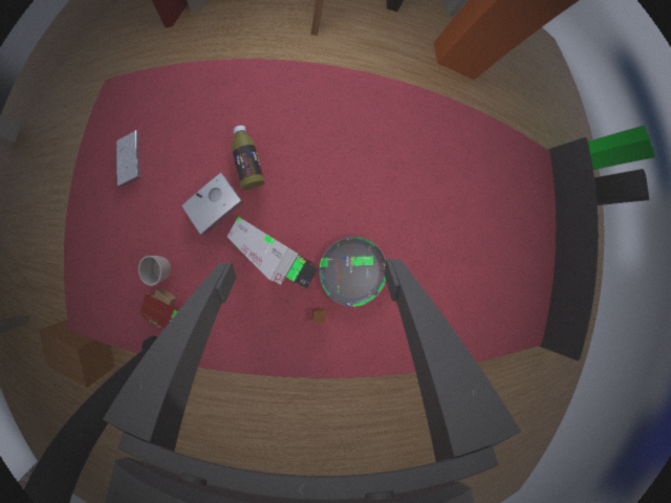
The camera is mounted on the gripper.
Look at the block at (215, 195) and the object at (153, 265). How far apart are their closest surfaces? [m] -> 0.118 m.
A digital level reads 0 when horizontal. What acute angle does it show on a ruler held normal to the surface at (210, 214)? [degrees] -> 90 degrees.
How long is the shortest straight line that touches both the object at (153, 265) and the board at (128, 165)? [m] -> 0.220 m.
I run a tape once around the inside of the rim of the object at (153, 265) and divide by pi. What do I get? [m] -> 0.063 m.
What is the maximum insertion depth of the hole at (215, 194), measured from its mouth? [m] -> 0.019 m.
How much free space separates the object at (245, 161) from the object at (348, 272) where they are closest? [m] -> 0.211 m.
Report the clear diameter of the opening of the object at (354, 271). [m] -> 0.161 m.
